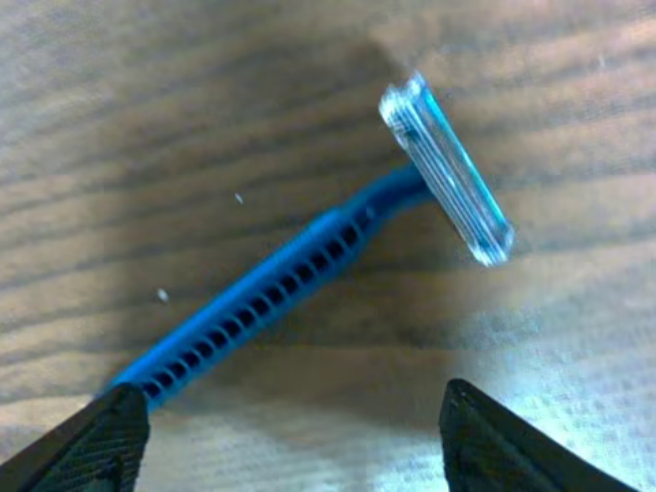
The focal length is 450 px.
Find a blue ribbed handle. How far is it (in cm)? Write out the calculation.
Position in the image: (310, 260)
Edges: (255, 266), (289, 309)
Span in the image = sqrt((289 - 255)^2 + (309 - 266)^2) = 55 px
Actual span ≈ 1.4 cm
Distance = focal length * actual span / span in the image = 450 * 1.4 / 55 = 11.5 cm
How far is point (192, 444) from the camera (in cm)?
12.1
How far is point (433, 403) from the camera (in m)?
0.108
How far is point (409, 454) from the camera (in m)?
0.110
